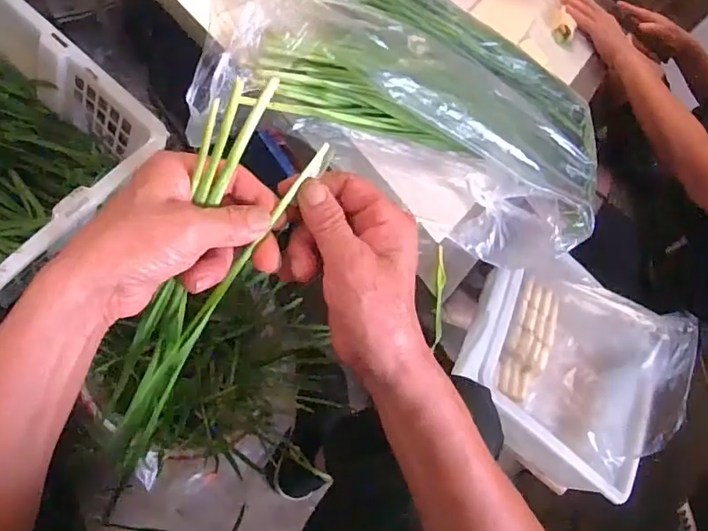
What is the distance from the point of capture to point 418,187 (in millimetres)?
483

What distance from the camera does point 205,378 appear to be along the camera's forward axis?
59.0 cm

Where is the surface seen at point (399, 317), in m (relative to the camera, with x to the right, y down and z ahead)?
(0.027, 0.030, 0.315)

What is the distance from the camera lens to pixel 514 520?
0.33 meters

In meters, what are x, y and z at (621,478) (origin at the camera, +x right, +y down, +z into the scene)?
(0.408, 0.310, 0.690)

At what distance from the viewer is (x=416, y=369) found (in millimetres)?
317

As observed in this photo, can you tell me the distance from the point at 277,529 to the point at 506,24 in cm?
82.2

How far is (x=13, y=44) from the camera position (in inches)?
18.15

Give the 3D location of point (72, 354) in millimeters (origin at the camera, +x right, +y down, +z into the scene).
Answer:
(-146, 51, 260)

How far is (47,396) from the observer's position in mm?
252

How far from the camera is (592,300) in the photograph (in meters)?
0.72

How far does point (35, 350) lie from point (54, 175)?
0.31 metres

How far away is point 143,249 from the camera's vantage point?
25.6 cm

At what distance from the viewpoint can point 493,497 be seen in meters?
0.33
